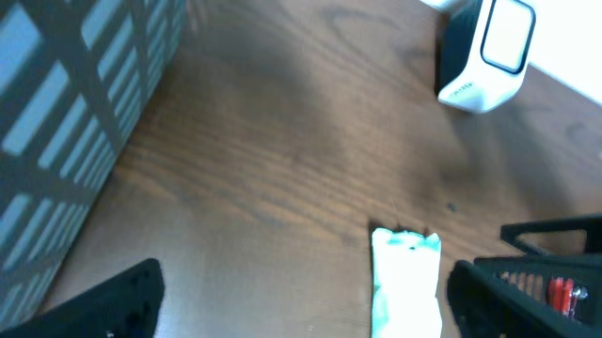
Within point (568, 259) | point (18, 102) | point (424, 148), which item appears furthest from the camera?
point (424, 148)

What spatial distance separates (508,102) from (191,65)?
0.443m

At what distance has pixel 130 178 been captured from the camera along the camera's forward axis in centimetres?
25.3

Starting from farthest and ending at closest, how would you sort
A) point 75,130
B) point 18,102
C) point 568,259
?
point 568,259
point 75,130
point 18,102

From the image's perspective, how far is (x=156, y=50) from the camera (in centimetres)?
17.8

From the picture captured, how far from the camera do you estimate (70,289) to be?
0.225 m

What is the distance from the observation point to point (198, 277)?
258 mm

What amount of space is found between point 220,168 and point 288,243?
95mm

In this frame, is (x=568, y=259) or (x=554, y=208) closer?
(x=568, y=259)

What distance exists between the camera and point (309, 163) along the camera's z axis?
0.315 meters

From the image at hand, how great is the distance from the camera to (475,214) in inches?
15.17

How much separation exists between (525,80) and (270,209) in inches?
18.18

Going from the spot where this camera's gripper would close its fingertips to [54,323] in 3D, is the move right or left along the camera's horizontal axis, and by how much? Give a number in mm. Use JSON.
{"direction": "left", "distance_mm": 48}

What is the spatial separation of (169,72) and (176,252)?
6.38 inches

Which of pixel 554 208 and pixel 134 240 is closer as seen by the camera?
pixel 134 240

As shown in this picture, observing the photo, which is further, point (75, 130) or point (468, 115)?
point (468, 115)

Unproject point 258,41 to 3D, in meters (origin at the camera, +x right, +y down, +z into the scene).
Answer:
(-0.048, -0.134, 0.320)

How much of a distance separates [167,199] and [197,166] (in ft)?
0.123

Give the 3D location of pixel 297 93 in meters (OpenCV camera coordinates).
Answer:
(-0.006, -0.081, 0.326)

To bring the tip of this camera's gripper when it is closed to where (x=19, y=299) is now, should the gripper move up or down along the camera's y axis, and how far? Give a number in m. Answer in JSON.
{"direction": "down", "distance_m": 0.027}

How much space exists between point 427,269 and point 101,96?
1.040 ft

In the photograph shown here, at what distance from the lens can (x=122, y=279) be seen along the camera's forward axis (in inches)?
3.10

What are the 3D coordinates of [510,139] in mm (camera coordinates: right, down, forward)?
(299, -43, 438)

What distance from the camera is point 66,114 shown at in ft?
0.319

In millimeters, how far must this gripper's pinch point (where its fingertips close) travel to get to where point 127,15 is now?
111

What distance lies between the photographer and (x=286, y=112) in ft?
1.040

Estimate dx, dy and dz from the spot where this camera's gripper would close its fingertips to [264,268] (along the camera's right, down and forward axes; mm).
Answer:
(-34, 58, 184)
